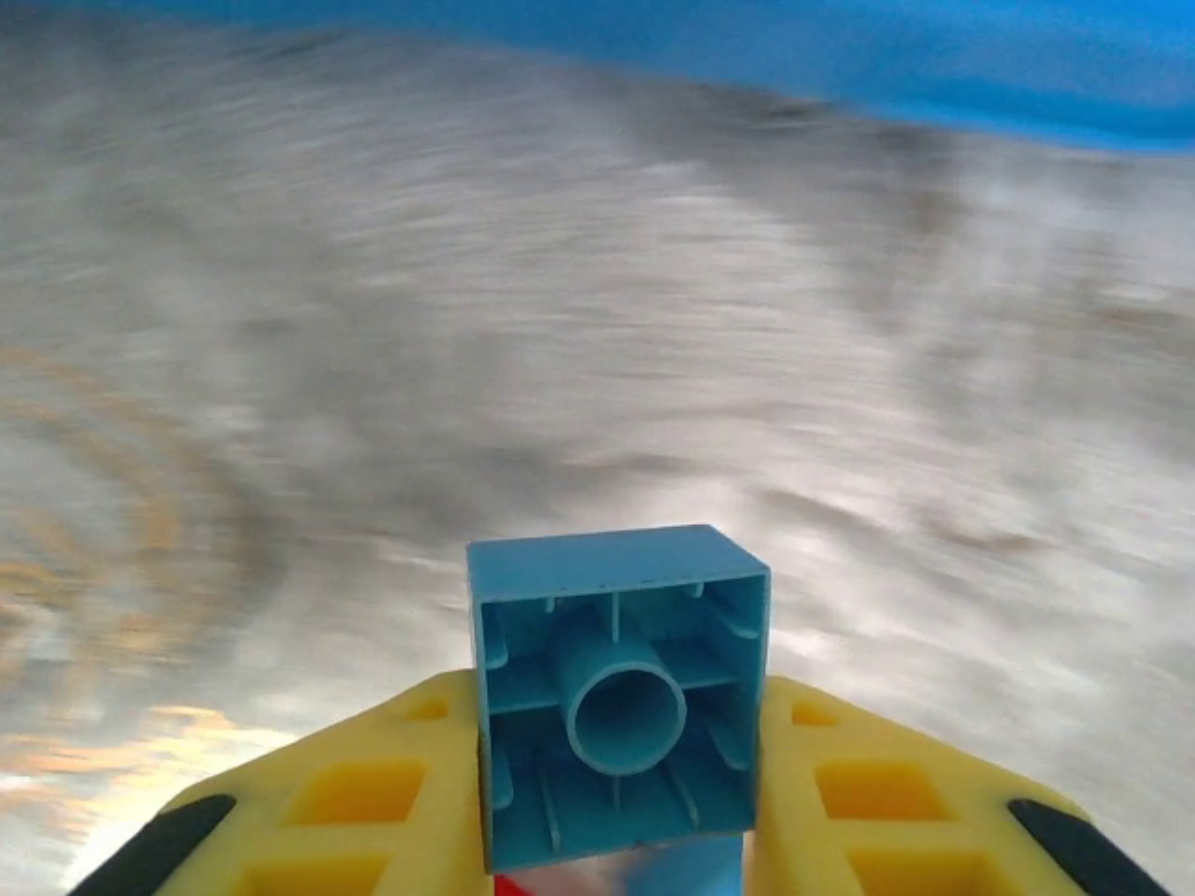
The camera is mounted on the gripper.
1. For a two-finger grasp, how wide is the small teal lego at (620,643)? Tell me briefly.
3.0 cm wide.
